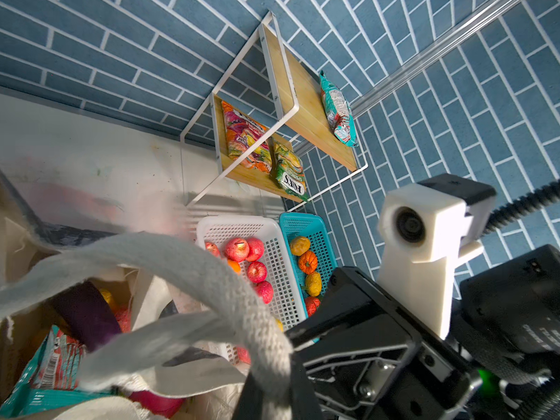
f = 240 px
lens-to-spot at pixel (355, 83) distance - 0.728 m
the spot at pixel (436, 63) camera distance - 0.695 m
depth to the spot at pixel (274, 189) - 0.601 m
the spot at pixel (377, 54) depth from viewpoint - 0.655 m
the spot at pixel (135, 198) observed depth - 0.504 m
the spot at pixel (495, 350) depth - 0.152 m
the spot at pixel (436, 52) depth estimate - 0.679 m
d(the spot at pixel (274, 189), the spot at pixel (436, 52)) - 0.565 m
